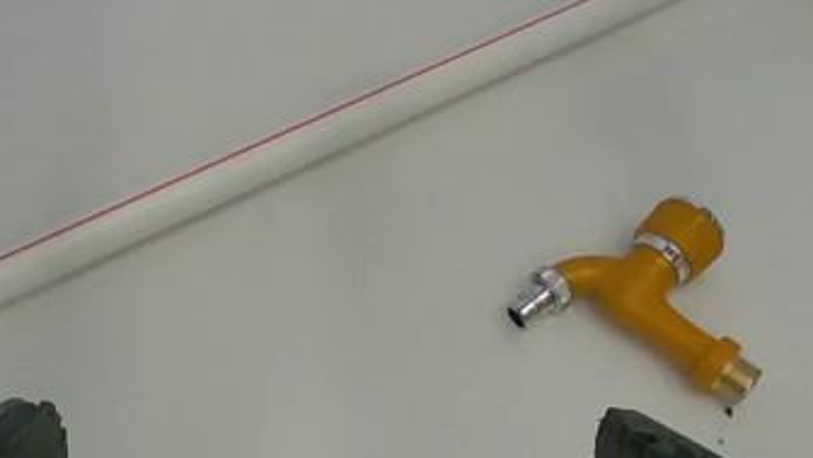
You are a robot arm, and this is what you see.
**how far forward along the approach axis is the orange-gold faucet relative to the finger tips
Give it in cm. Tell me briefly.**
Roughly 23.2 centimetres.

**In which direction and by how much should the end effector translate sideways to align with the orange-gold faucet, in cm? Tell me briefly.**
Close to 16.4 centimetres right.

